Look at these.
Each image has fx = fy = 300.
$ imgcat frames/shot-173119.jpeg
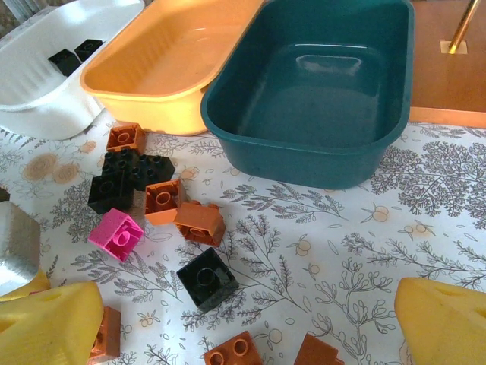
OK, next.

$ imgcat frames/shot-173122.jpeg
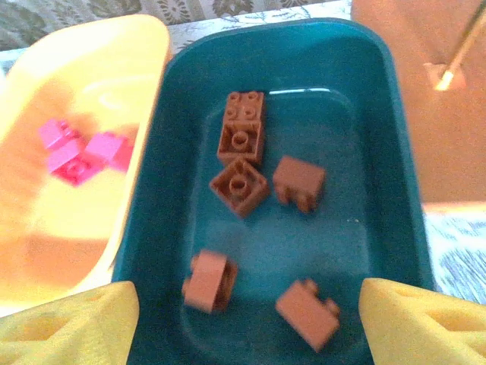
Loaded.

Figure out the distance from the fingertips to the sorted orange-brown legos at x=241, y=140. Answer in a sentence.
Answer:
The sorted orange-brown legos at x=241, y=140 is located 16 cm from the end effector's fingertips.
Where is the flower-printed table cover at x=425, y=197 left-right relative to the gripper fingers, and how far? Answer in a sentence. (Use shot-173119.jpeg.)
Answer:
Lining my fingers up with the flower-printed table cover at x=425, y=197 takes a sideways move of 15 cm right.
